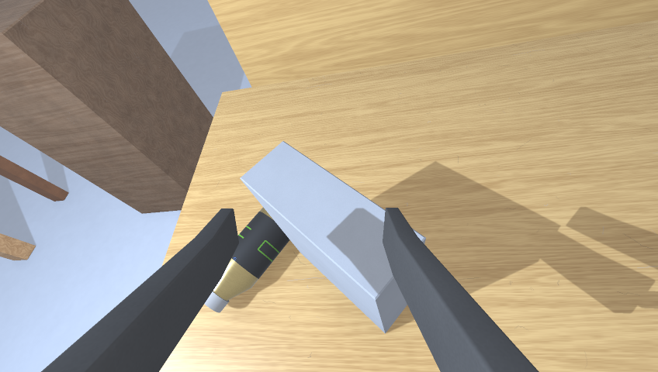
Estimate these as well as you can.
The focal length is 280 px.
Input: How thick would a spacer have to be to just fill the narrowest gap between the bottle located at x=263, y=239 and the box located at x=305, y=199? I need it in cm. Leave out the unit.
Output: 1
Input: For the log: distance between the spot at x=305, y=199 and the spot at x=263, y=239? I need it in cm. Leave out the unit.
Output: 14
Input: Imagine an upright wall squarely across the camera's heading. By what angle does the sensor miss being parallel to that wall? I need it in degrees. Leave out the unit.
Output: 55
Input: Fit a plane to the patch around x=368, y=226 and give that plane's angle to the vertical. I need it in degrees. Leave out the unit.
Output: 90
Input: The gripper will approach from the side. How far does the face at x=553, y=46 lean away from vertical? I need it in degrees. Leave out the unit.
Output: 90
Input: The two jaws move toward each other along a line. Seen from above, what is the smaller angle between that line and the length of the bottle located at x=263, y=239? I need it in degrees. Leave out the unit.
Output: 53
